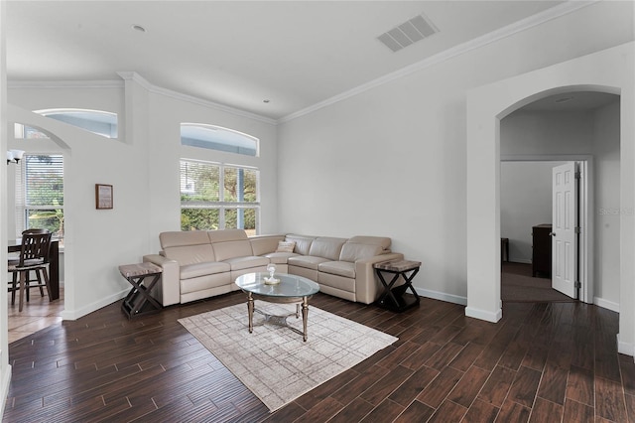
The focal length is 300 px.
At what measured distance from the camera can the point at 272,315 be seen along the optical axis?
11.4 feet

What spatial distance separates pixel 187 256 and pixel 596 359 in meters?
4.94

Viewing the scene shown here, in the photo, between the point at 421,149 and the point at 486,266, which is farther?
the point at 421,149

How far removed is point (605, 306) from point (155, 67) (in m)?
6.83

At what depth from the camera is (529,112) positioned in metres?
4.35

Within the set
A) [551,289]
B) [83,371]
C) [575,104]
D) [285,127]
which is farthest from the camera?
[285,127]

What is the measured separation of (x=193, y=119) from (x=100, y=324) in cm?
364

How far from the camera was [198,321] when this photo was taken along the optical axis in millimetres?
3443

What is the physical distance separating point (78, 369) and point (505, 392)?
10.7 ft

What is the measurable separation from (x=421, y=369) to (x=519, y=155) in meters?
3.65

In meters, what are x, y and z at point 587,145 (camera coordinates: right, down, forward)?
(3.70, -0.90, 4.06)

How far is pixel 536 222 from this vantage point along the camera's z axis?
701cm

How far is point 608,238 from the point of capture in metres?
3.83

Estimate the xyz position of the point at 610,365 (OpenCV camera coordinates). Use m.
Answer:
(2.37, 1.24, 2.39)

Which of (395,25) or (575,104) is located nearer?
(395,25)

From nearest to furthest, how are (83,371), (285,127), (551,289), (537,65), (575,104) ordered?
(83,371) → (537,65) → (575,104) → (551,289) → (285,127)

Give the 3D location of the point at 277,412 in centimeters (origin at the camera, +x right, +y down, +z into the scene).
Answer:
(-26, 128, 189)

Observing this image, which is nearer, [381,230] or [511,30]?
[511,30]

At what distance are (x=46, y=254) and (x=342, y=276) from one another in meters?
4.13

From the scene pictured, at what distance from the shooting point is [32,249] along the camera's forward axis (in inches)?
155

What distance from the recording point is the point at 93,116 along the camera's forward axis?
5.01 m

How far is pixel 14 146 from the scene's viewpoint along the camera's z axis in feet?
15.7

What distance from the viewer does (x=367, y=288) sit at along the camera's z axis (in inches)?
155
